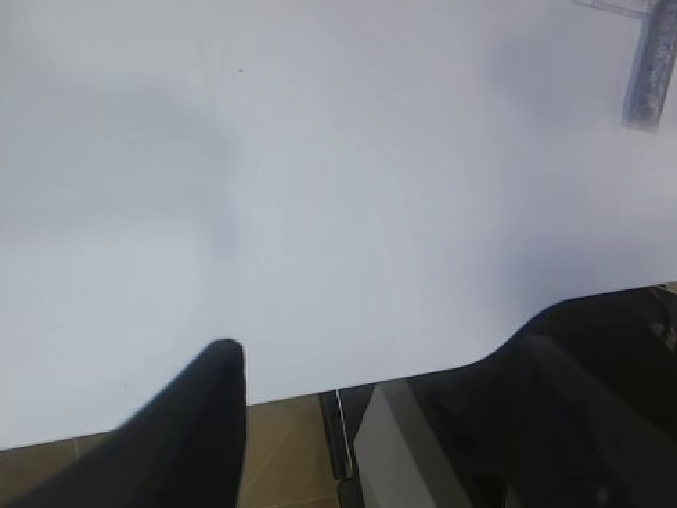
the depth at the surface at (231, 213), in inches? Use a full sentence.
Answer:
The distance from the camera to the surface at (231, 213) is 13.0 in.
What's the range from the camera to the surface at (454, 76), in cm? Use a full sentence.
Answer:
The surface at (454, 76) sits 33.1 cm from the camera.
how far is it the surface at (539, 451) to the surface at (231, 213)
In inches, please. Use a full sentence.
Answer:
In the real scene, the surface at (539, 451) and the surface at (231, 213) are separated by 9.7 in, point to point.
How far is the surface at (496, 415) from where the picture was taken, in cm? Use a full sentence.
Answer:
In this image, the depth of the surface at (496, 415) is roughly 66.4 cm.
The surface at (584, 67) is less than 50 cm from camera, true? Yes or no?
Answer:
yes
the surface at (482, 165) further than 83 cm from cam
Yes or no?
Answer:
no
